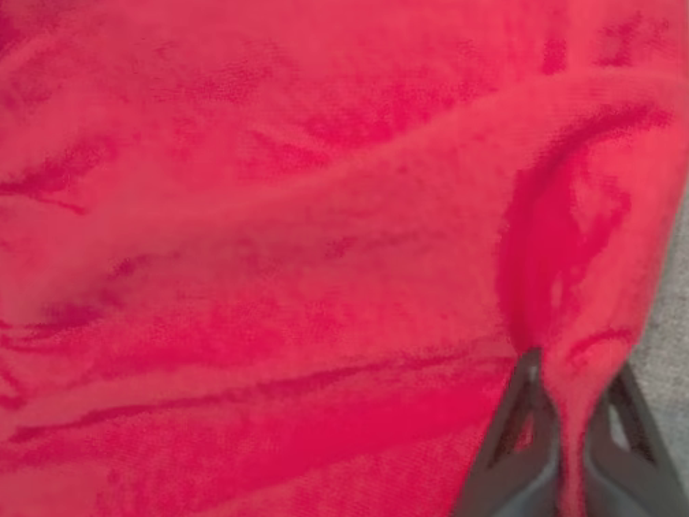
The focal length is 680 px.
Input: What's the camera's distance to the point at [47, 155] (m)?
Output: 0.159 m
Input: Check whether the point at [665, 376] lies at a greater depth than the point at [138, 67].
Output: No
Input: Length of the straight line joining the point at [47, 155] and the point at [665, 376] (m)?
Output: 0.132 m
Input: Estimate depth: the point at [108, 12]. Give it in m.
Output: 0.152 m
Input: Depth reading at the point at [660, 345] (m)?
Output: 0.118 m
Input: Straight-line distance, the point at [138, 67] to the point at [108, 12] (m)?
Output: 0.012 m
